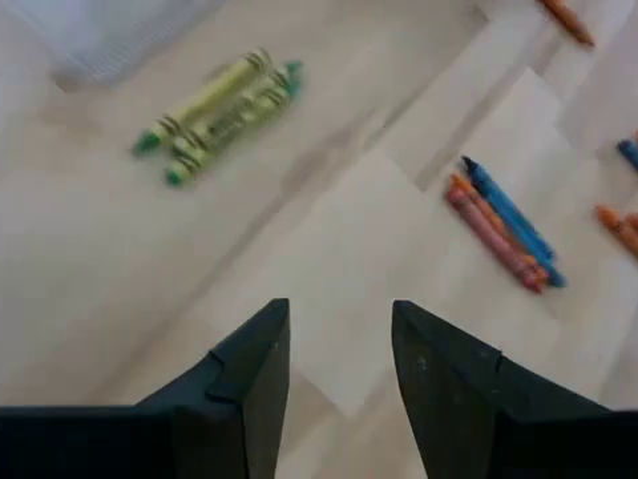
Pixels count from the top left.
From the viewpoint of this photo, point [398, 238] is 25.0 cm away.
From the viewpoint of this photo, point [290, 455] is 20.1 cm away.
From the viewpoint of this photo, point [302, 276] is 22.2 cm away.
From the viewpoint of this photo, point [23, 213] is 17.8 cm away.
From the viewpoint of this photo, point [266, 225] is 22.0 cm away.
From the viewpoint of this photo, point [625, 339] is 30.8 cm away.
